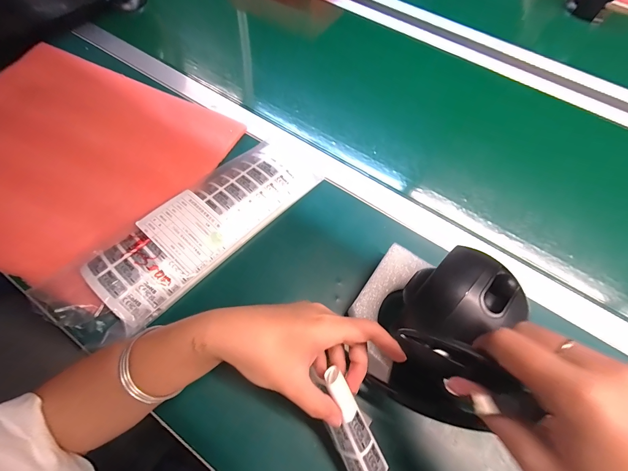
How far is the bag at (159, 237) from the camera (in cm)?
36.0
